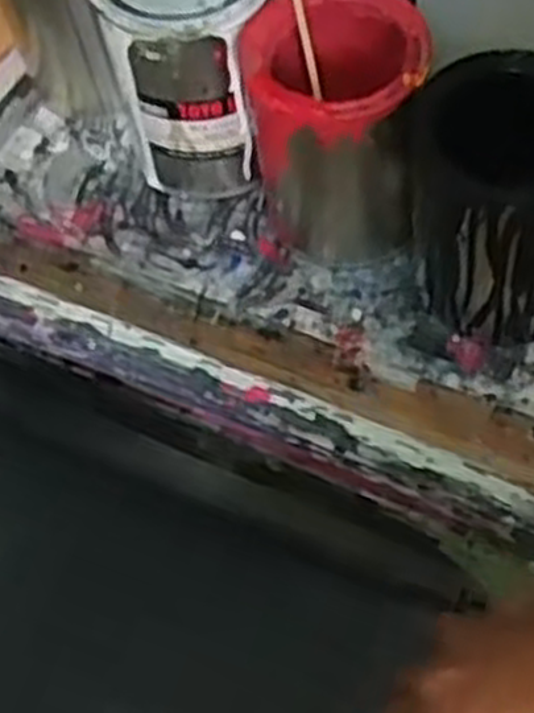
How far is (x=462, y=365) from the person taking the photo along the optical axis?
628 mm

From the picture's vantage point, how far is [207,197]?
0.708 metres

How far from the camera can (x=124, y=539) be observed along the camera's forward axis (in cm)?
57.9

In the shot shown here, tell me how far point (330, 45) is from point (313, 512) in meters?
0.276

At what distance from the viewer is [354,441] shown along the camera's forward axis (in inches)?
22.20

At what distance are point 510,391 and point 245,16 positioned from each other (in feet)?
0.863

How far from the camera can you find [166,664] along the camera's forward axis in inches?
21.44

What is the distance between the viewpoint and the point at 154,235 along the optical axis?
700mm

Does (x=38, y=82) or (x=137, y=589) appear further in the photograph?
(x=38, y=82)

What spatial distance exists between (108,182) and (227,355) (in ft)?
0.541

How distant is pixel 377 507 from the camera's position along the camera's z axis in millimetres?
577

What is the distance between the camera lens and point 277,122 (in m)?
0.574

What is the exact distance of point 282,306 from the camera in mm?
660

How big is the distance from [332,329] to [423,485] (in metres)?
0.140

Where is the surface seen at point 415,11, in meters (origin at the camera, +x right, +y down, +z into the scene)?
(0.084, -0.194, 0.585)

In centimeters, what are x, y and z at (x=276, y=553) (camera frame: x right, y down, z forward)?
(0.6, 10.5, 56.6)

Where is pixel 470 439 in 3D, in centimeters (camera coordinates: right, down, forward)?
(11.8, 4.8, 60.2)

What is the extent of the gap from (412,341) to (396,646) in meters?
0.191

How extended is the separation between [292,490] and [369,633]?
93 mm
